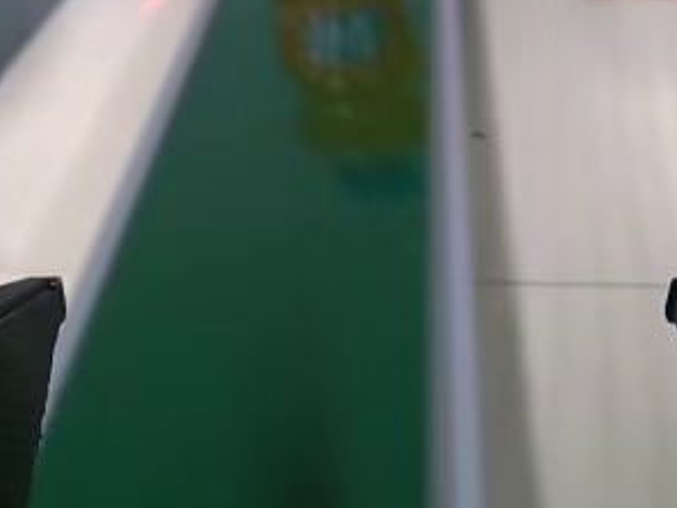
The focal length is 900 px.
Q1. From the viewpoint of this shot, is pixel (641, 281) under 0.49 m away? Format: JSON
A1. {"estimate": true}

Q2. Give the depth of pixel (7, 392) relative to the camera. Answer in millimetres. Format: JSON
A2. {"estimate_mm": 82}

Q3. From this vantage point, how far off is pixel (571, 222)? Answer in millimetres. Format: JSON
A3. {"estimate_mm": 335}

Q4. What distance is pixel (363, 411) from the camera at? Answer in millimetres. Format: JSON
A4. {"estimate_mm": 176}

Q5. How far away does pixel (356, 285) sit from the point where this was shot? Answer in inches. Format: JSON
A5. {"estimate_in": 8.1}

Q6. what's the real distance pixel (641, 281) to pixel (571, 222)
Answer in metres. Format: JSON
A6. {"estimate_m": 0.038}

